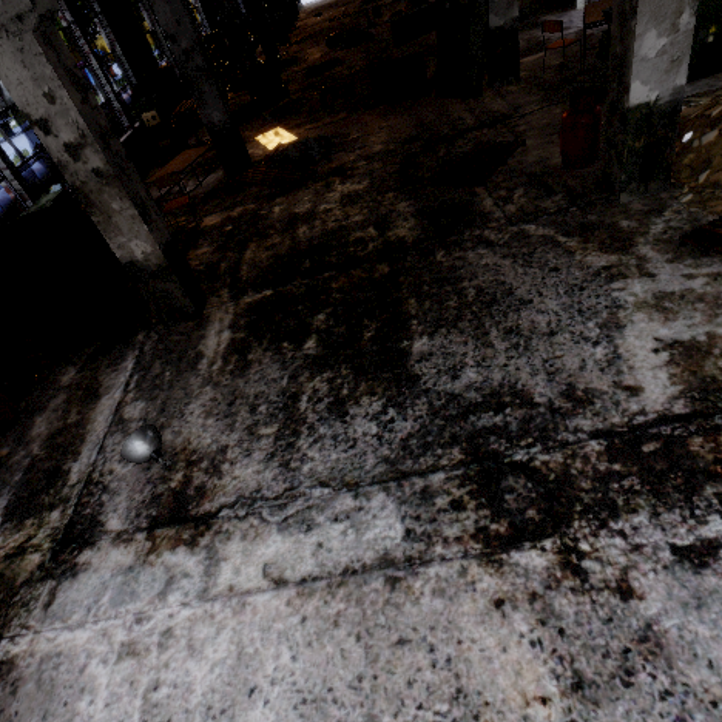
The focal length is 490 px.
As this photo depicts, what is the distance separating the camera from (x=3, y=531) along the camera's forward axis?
15.1 feet

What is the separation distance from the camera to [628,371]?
412cm

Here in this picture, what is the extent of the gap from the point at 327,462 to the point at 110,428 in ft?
9.26

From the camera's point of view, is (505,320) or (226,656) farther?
(505,320)

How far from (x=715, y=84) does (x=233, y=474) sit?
9.03 m

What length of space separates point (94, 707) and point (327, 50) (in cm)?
2298

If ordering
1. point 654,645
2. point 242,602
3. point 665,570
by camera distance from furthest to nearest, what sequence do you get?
point 242,602 > point 665,570 > point 654,645

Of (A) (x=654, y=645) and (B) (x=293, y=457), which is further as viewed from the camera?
(B) (x=293, y=457)

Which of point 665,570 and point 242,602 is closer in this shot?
point 665,570

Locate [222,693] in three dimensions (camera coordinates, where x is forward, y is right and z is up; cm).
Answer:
(295, -88, -213)

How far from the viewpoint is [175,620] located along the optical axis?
342 centimetres

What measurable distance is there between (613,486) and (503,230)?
390 centimetres

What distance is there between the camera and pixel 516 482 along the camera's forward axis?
11.8ft

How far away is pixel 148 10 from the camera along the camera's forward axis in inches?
681

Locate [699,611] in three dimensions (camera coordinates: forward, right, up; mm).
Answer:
(2671, 1873, -1398)

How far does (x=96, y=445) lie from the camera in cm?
527

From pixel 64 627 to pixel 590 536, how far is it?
394 centimetres

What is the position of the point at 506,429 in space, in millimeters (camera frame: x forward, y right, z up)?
(3986, 1172, -573)

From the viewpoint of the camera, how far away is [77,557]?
412 centimetres

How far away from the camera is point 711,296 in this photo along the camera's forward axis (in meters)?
4.53

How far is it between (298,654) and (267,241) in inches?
256

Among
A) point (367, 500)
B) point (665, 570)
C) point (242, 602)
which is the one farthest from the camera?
point (367, 500)

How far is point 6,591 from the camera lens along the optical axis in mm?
4032
